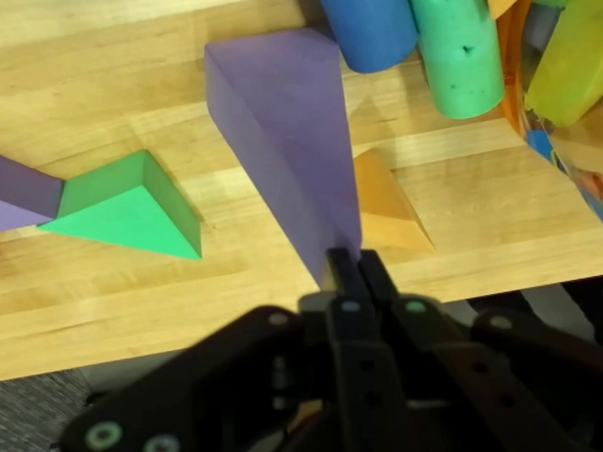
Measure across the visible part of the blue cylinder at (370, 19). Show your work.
True size ~ 3.8 cm
Edge pixels: (332, 30), (410, 8)
Size in pixels = sqrt((410 - 332)**2 + (30 - 8)**2) = 81 px
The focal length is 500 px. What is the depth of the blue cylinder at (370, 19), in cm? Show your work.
Depth = focal length * true size / size in pixels = 500 * 3.8 / 81 = 23.5 cm
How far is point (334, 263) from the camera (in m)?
0.156
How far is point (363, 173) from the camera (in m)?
0.324
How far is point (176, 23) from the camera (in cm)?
26.1
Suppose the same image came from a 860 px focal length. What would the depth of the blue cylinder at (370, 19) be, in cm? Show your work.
Depth = focal length * true size / size in pixels = 860 * 3.8 / 81 = 40.3 cm
